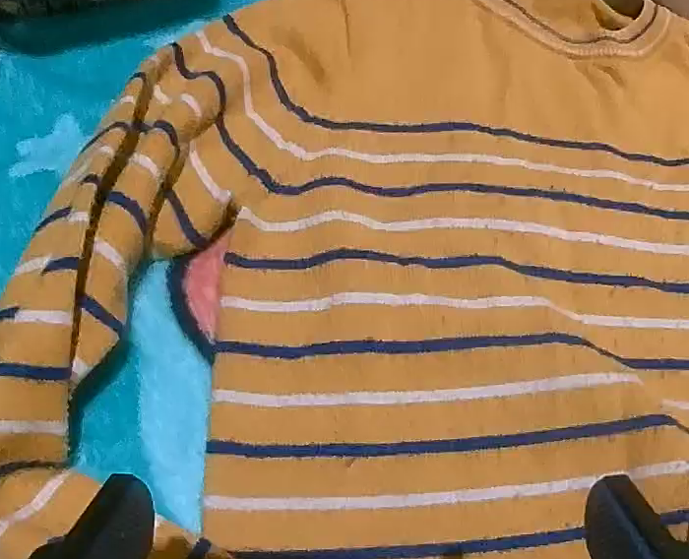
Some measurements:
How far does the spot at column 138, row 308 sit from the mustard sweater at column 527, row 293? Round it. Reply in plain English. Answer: Estimated: 0.17 m.
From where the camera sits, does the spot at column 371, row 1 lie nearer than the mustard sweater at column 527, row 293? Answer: nope
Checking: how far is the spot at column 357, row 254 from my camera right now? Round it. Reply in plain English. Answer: The spot at column 357, row 254 sits about 0.25 m away.
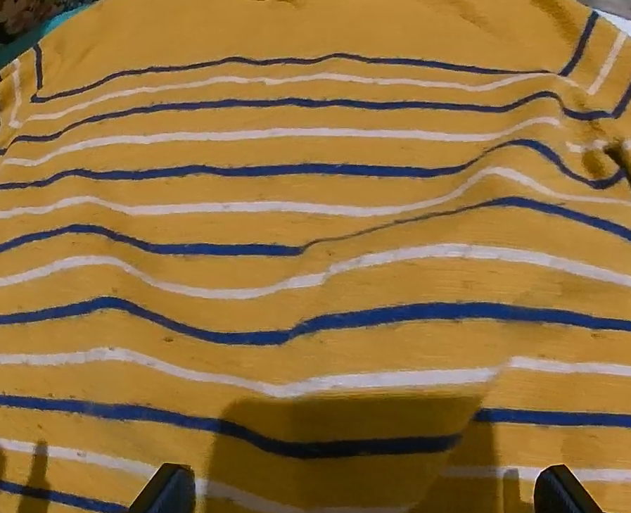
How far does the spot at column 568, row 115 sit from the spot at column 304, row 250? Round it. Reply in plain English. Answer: Estimated: 0.15 m.
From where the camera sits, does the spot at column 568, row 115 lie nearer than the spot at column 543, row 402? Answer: nope
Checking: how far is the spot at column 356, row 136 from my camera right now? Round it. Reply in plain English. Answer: The spot at column 356, row 136 sits about 0.20 m away.
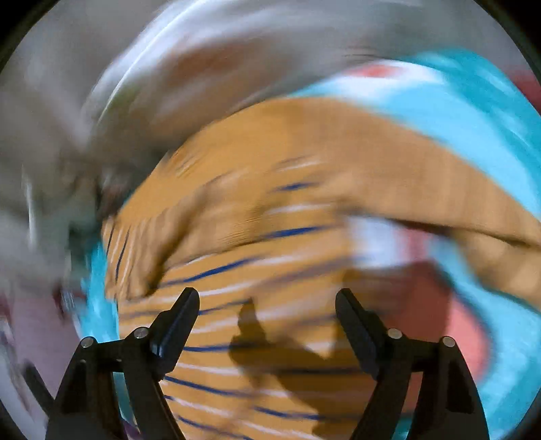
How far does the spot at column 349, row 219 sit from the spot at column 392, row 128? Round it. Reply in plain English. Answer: Estimated: 0.08 m.
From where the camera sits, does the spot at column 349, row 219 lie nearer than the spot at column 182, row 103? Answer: yep
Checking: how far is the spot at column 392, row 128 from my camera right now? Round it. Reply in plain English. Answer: The spot at column 392, row 128 sits about 0.13 m away.
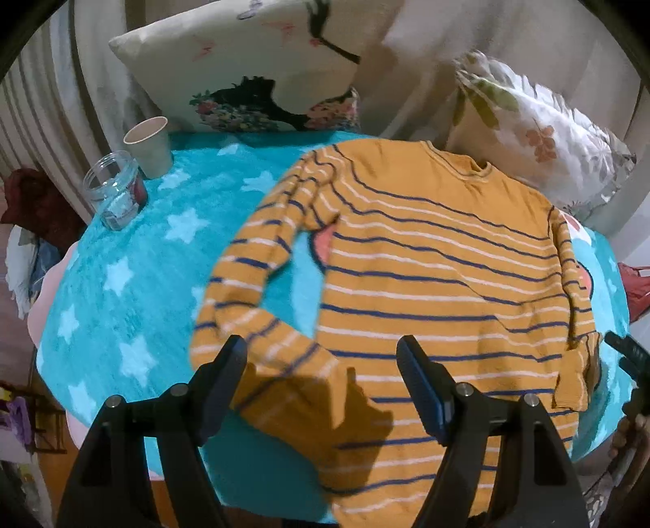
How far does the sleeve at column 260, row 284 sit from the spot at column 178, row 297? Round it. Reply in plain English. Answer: Estimated: 0.10 m.
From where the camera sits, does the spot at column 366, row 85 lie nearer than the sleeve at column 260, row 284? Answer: nope
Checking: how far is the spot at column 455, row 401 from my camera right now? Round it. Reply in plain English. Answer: The spot at column 455, row 401 sits about 0.07 m away.
